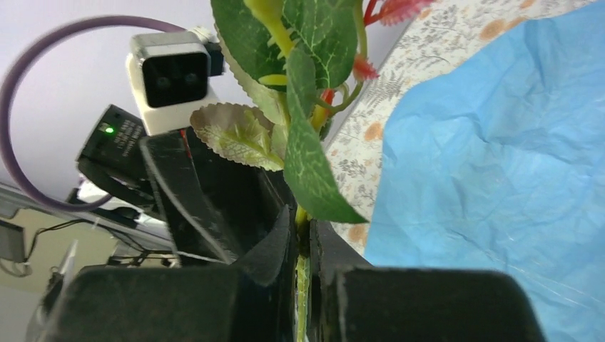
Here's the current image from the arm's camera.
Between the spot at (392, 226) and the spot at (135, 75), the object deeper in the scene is the spot at (392, 226).
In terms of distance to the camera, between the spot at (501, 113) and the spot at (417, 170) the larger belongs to the spot at (417, 170).
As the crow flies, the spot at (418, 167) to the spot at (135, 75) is 0.408 meters.
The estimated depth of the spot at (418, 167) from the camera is 0.480 meters.
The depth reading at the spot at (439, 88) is 0.514 meters.
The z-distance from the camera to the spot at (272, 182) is 0.199 meters.
